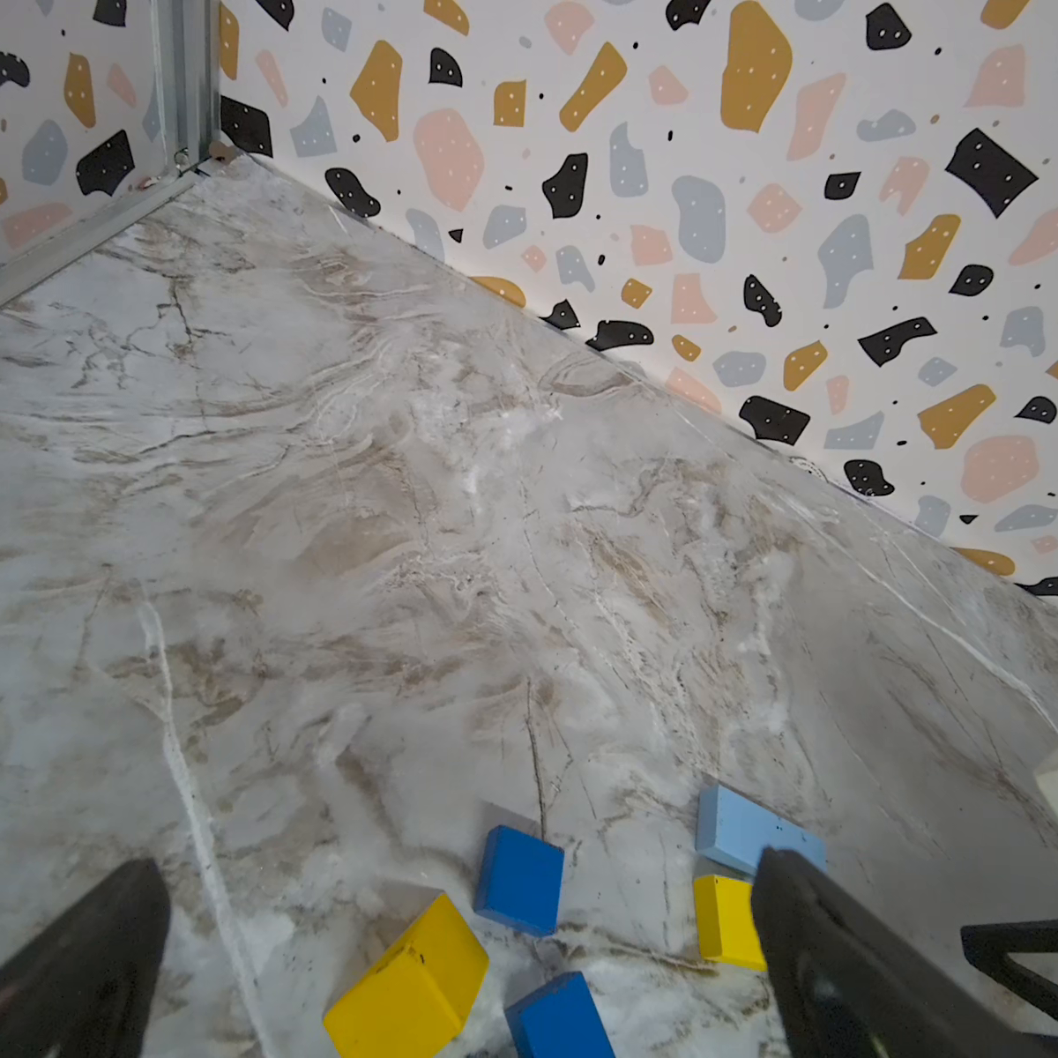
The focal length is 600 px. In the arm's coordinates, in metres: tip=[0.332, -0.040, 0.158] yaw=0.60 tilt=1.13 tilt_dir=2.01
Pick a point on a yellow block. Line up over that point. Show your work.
Yellow block: at (407, 984)
Spot straight below the gripper: (316, 976)
Gap right in the picture: about 0.027 m
Gap up in the picture: about -0.004 m
Picture right, in the arm's axes = (cos(yaw), sin(yaw)) = (cos(0.60), sin(0.60)) = (0.825, 0.565)
Picture up, in the arm's axes = (-sin(yaw), cos(yaw)) = (-0.565, 0.825)
Move = gap right * picture right + gap up * picture up = 0.027 * (0.825, 0.565) + (-0.004) * (-0.565, 0.825) = (0.025, 0.012) m
Goal = tip + move = (0.332, -0.040) + (0.025, 0.012) = (0.357, -0.028) m
Distance to move = sqrt(0.025^2 + 0.012^2) = 0.028 m
Lined up already (within 0.02 m)? 0.028 >= 0.02, so no
